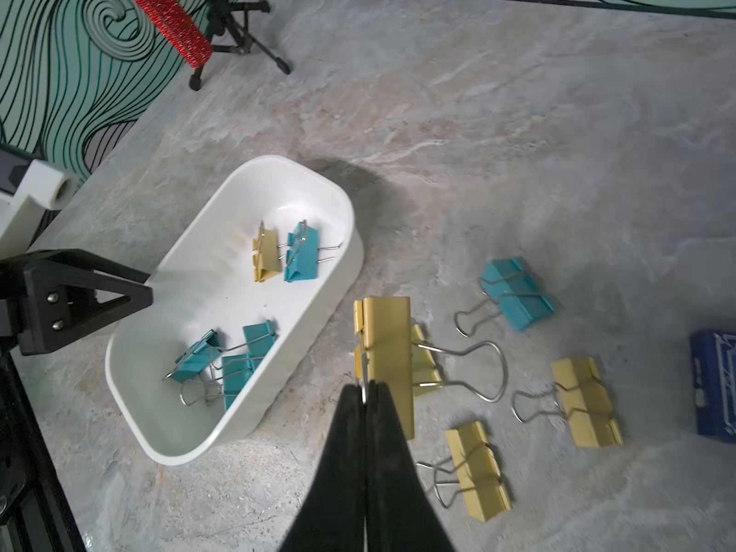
the depth at the point at (x=283, y=78)?
(A) 50cm
(B) 74cm
=> A
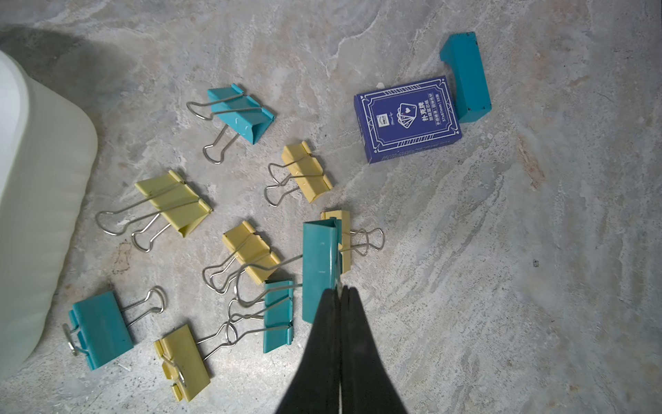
the depth at the point at (x=609, y=217)?
(A) 25cm
(B) 11cm
=> A
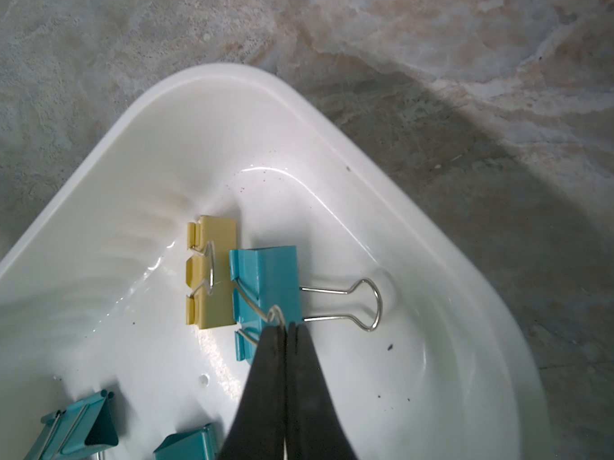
the depth at the point at (x=509, y=121)?
(A) 57cm
(B) 14cm
(C) 35cm
(D) 22cm
=> B
